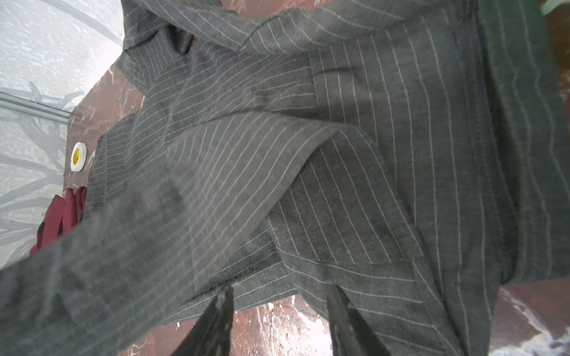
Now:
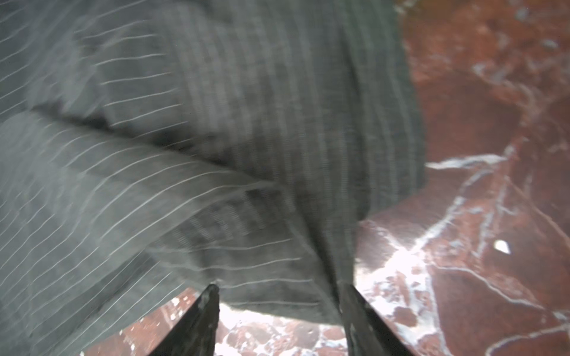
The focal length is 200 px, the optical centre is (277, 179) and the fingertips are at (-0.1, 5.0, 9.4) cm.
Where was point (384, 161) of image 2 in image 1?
[540, 233]
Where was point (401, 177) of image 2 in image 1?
[559, 254]
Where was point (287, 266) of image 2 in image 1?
[406, 306]
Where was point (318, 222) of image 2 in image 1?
[445, 274]
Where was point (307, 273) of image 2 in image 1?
[430, 319]
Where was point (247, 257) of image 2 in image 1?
[368, 285]
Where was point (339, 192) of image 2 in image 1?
[477, 250]
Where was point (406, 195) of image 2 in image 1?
[563, 273]
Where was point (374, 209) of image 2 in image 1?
[520, 277]
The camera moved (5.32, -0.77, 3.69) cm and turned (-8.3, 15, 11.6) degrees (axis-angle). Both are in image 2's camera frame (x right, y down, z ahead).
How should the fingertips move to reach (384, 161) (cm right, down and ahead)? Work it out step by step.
Match in image 1: (540, 233)
Lens distortion: small
With the camera's turn undone = (540, 233) rotated by (8.3, -15, -11.6) degrees = (432, 158)
Shift in x = 432 - 384 = 48 px
Pixels from centre = 432 - 277 = 155 px
Depth = (focal length × move right - pixels from centre × move ahead) / shift = (200 × 5.32 - 155 × 3.69) / 48 = (1064 - 571.95) / 48 = 492.05 / 48 = 10.3 cm
Right of the camera = (x - centre x) × depth / focal length = (384 - 277) × 10.3 / 200 = 5.5 cm
Down from the camera = (y - centre y) × depth / focal length = (161 - 179) × 10.3 / 200 = -0.9 cm
From the fingertips = (right, down, depth) - fingertips = (5.5, -0.9, 10.3) - (-0.1, 5.0, 9.4) = (5.6, -5.9, 0.9) cm
Would the fingertips close on that exact spot? no
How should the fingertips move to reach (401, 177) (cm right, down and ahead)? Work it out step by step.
Match in image 1: (559, 254)
Lens distortion: small
With the camera's turn undone = (559, 254) rotated by (8.3, -15, -11.6) degrees = (443, 171)
Shift in x = 443 - 401 = 42 px
Pixels from centre = 443 - 277 = 166 px
Depth = (focal length × move right - pixels from centre × move ahead) / shift = (200 × 5.32 - 166 × 3.69) / 42 = (1064 - 612.54) / 42 = 451.46 / 42 = 10.7 cm
Right of the camera = (x - centre x) × depth / focal length = (401 - 277) × 10.7 / 200 = 6.6 cm
Down from the camera = (y - centre y) × depth / focal length = (177 - 179) × 10.7 / 200 = -0.1 cm
From the fingertips = (right, down, depth) - fingertips = (6.6, -0.1, 10.7) - (-0.1, 5.0, 9.4) = (6.7, -5.1, 1.3) cm
Would the fingertips close on that exact spot? no
